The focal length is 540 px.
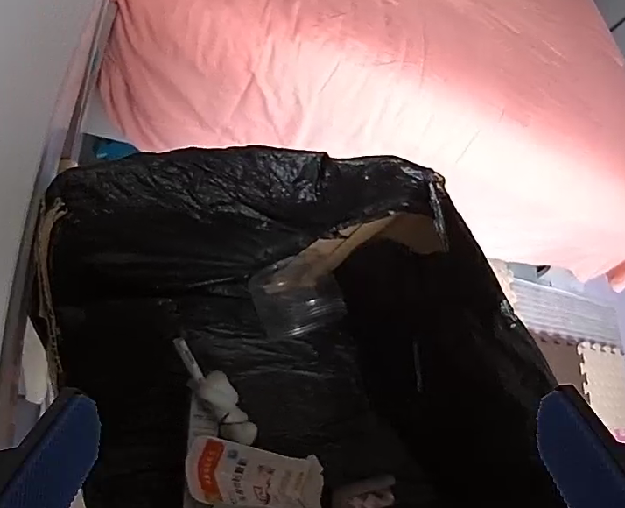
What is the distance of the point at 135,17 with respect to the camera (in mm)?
678

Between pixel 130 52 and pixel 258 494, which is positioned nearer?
pixel 258 494

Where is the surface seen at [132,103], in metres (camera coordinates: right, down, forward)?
(-0.282, -0.235, 0.792)

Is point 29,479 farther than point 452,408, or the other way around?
point 452,408

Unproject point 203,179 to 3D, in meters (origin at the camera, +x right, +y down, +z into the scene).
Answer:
(-0.073, -0.050, 0.353)

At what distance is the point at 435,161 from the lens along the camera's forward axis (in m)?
0.904

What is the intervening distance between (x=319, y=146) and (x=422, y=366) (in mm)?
472

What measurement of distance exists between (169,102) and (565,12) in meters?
1.222

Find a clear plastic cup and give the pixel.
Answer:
(298, 298)

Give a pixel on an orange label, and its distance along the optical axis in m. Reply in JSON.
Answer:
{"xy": [210, 468], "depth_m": 0.438}

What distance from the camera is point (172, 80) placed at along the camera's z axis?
75.2 cm

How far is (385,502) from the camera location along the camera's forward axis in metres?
0.491

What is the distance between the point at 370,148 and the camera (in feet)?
2.851

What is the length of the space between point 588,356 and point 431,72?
3.747ft

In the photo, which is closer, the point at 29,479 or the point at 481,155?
the point at 29,479

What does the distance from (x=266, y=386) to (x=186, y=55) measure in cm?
48.3

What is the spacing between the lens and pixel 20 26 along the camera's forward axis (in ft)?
0.723

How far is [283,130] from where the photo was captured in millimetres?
831

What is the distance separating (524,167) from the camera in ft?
3.204

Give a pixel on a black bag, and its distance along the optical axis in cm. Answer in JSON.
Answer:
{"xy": [163, 241], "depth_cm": 38.7}
